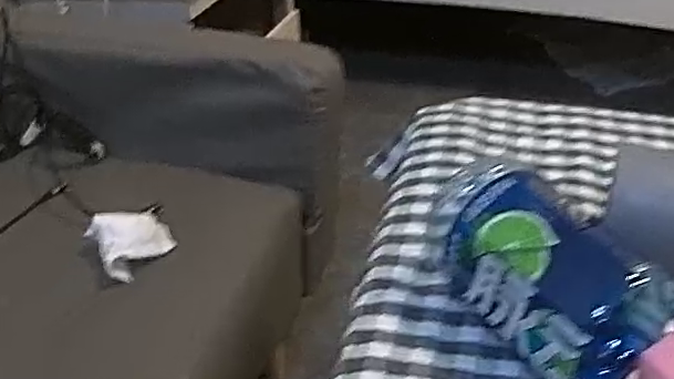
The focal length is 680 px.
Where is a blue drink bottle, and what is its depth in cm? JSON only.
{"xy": [548, 284], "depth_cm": 27.2}
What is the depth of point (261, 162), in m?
0.789
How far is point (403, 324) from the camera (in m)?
0.329
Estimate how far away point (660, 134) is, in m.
0.483
